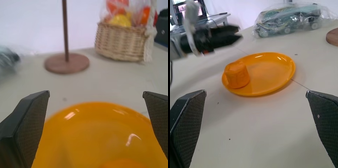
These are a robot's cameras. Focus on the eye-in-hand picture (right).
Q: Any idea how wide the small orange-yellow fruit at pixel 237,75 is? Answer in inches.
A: 2.1 in.
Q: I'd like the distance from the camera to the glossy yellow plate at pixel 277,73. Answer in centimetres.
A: 37.9 cm.
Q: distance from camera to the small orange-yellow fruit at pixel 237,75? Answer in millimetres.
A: 346 mm.
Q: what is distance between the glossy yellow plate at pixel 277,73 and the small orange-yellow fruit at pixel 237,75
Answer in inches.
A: 4.4 in.
